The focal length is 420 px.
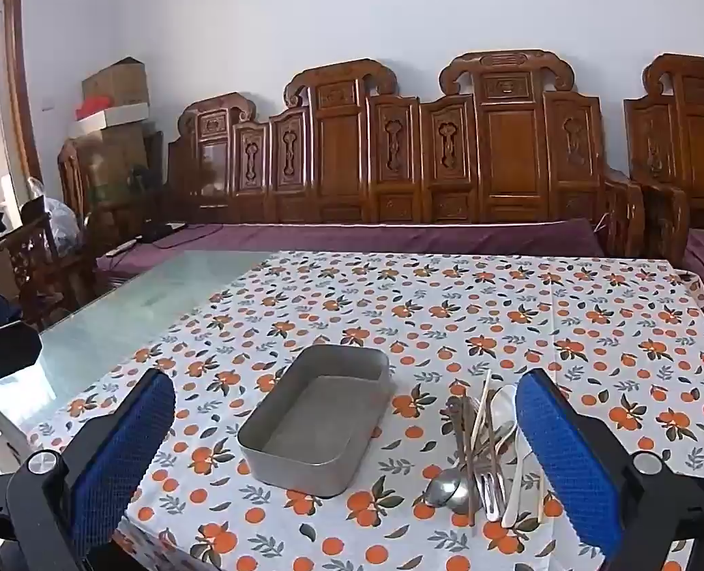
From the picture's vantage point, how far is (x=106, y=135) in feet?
6.034

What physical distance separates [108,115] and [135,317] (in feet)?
5.077

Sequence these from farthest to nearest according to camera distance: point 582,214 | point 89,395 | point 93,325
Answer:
1. point 582,214
2. point 93,325
3. point 89,395

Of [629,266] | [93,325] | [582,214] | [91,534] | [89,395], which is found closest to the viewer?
[91,534]

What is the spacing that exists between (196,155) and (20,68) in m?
1.265

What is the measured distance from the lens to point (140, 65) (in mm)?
2021

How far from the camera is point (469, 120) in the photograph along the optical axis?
1.468 metres

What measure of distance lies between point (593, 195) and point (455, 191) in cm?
53.2

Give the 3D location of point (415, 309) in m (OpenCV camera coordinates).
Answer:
(0.114, 0.044, 0.748)

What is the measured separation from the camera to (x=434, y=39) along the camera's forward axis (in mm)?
1444

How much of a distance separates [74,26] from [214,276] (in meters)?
2.213

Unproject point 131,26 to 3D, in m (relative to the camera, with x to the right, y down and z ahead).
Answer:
(-1.369, -1.578, 1.968)

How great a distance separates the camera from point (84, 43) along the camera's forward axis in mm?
1909

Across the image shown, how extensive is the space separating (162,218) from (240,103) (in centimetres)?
78.5

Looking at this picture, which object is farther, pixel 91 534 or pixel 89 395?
pixel 89 395

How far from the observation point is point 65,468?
2.70 inches

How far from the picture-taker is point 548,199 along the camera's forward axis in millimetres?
1399

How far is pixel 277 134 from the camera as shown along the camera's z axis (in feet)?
5.974

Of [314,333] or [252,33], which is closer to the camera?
[314,333]

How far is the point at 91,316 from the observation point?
89.0 cm

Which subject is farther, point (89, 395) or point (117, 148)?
point (117, 148)

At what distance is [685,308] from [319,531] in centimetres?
69.4

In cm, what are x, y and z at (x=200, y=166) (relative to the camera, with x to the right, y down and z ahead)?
(-80.4, -62.2, 205.8)
